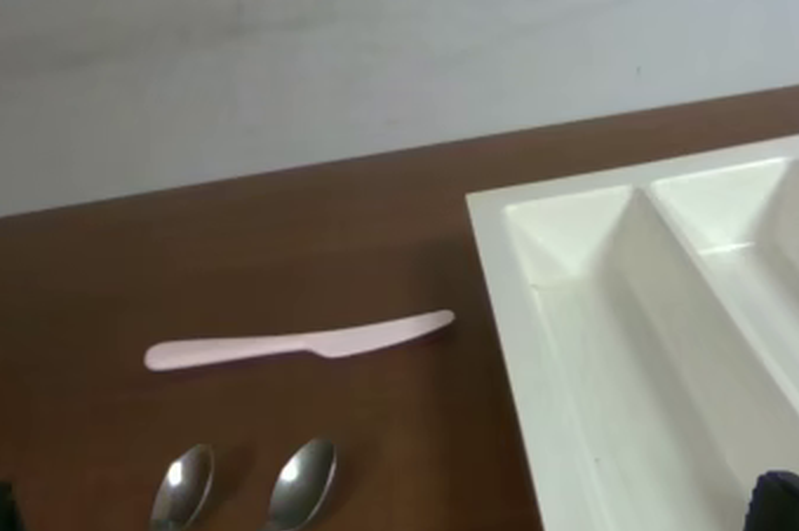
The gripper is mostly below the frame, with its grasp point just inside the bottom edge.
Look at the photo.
Where does the pale plastic knife sit laterally compared with the fingertips? A rough figure will do. Answer: Left 22 mm.
Distance from the jaw tips to the pale plastic knife along the approach axis? A rough figure will do. Answer: 276 mm.
how much distance between gripper fingers and the spoon near column 186, row 480
A rough figure will do. Answer: 261 mm.
